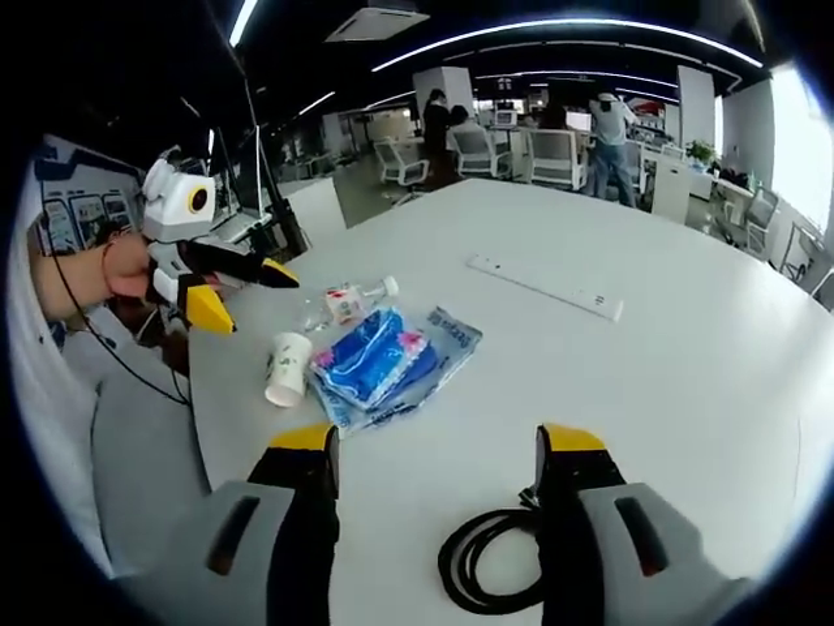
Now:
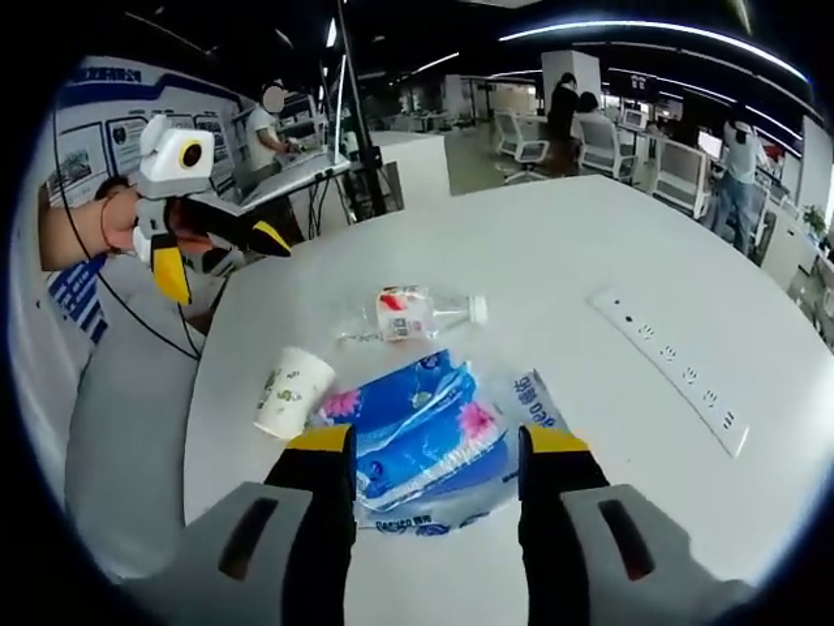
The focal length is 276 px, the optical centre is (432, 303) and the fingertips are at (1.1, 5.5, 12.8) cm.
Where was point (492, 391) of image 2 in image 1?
[414, 322]
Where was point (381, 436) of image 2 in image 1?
[355, 359]
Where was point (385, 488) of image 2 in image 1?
[368, 393]
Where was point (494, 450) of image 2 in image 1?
[427, 353]
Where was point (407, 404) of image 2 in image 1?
[364, 341]
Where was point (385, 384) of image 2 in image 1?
[347, 338]
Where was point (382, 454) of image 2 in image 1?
[359, 373]
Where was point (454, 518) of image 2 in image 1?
[419, 397]
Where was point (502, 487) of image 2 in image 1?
[439, 370]
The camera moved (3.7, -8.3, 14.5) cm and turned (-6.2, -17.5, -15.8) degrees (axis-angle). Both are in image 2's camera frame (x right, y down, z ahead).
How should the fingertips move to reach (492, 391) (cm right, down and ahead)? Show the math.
Same point in image 1: (414, 322)
Lens distortion: small
With the camera's turn undone = (414, 322) rotated by (6.2, 17.5, 15.8) degrees = (498, 298)
Shift in y = 298 - 391 = -93 px
Pixels from centre = 298 - 303 = -5 px
Depth = (focal length * move down - pixels from centre * move ahead) / shift = (276 * (-8.3) - (-5) * 14.5) / (-93) = (-2290.8 - (-72.5)) / (-93) = -2218.3 / (-93) = 23.9 cm
Right of the camera ≈ 5.5 cm
Down from the camera ≈ 8.0 cm
From the fingertips = (right, down, depth) - fingertips = (5.5, 8.0, 23.9) - (1.1, 5.5, 12.8) = (4.4, 2.5, 11.1) cm
Between the fingers? no
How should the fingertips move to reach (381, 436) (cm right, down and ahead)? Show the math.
Same point in image 1: (355, 359)
Lens distortion: too large to triangulate
Estimated depth ≈ 18.7 cm
Right of the camera ≈ -3.9 cm
Down from the camera ≈ 9.9 cm
From the fingertips = (right, down, depth) - fingertips = (-3.9, 9.9, 18.7) - (1.1, 5.5, 12.8) = (-5.0, 4.4, 5.9) cm
Between the fingers? no
